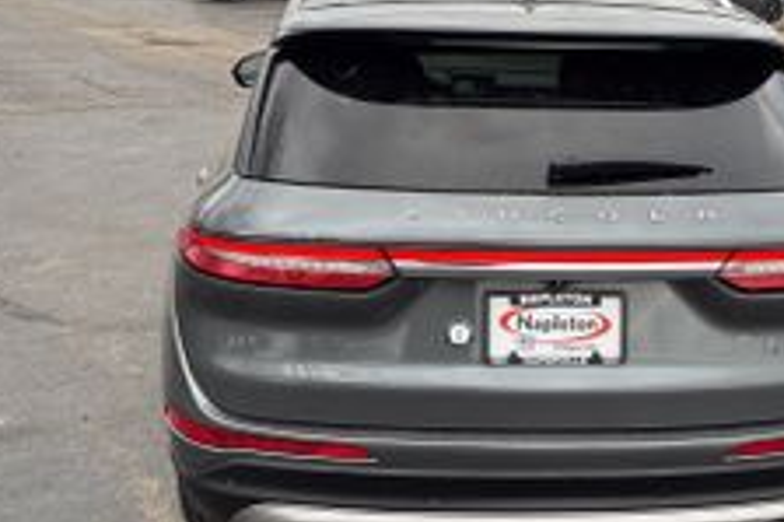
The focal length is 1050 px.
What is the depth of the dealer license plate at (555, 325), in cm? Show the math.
Edge pixels: (485, 328), (625, 328)
True size ~ 31.3 cm
Size in pixels = 625 - 485 = 140 px
Depth = focal length * true size / size in pixels = 1050 * 31.3 / 140 = 234.8 cm
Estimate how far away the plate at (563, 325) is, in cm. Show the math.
Edge pixels: (485, 329), (625, 329)
True size ~ 31.3 cm
Size in pixels = 625 - 485 = 140 px
Depth = focal length * true size / size in pixels = 1050 * 31.3 / 140 = 234.8 cm
